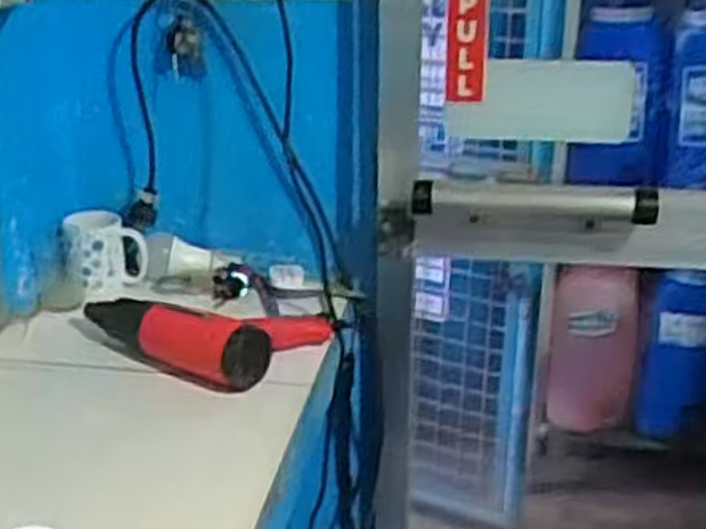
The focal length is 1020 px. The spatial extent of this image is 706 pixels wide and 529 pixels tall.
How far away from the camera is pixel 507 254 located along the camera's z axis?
4.412 ft

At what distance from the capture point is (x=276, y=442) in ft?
3.852

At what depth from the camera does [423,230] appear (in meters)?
1.291

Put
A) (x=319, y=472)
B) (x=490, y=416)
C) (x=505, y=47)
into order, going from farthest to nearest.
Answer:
(x=490, y=416), (x=505, y=47), (x=319, y=472)

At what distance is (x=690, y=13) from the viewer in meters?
2.152

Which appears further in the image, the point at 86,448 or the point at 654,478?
the point at 654,478

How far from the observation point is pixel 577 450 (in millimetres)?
2419

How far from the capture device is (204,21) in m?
1.296

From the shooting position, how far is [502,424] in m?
2.260

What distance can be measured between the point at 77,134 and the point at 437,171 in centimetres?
92.6

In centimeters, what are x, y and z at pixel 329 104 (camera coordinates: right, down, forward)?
(-3.3, -21.5, 138.3)

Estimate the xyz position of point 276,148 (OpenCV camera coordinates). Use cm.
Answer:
(-10.3, -15.4, 137.3)

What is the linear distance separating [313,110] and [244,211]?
165mm

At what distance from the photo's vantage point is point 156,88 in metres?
1.311

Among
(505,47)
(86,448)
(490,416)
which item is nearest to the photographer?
(86,448)

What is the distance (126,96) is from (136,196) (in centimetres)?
13.9

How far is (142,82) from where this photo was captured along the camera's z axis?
1307 mm

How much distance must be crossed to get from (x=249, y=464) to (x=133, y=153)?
451 millimetres

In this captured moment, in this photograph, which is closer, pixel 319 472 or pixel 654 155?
pixel 319 472

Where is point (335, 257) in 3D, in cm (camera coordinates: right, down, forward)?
(-2.5, -1.0, 144.9)

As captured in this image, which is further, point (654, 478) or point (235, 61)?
point (654, 478)

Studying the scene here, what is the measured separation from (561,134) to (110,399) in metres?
0.666

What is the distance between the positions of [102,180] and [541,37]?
3.608 feet
